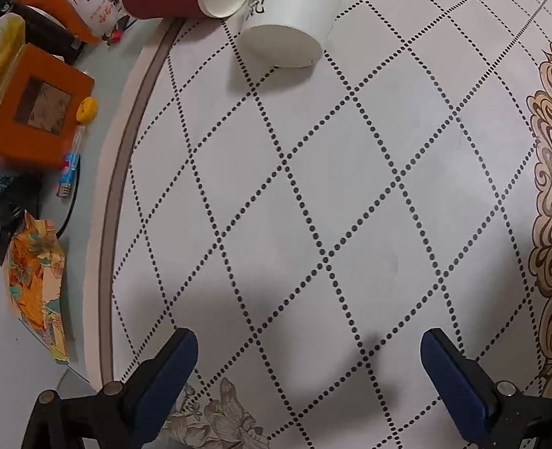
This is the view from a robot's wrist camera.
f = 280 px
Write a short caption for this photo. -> Gripper above a diamond-patterned tabletop
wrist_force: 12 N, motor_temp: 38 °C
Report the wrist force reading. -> The wrist force reading is 12 N.
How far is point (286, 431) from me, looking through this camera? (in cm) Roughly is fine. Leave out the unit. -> 14
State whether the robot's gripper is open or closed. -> The gripper is open, with its two fingers spread apart.
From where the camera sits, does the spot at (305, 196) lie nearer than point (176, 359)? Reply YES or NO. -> NO.
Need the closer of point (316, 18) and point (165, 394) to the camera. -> point (165, 394)
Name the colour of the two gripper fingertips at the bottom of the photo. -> Dark blue-black
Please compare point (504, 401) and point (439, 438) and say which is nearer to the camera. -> point (504, 401)
